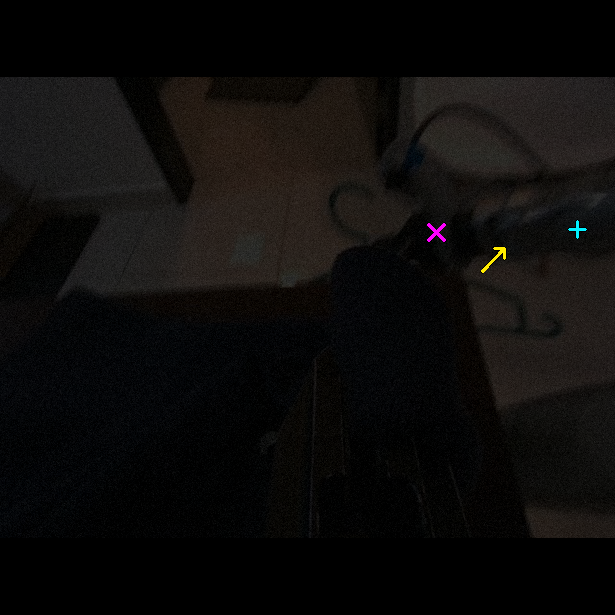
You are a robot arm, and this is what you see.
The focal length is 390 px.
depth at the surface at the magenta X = 40 centimetres
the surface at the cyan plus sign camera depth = 33 centimetres
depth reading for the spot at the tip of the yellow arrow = 37 centimetres
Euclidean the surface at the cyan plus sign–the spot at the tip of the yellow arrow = 6 centimetres
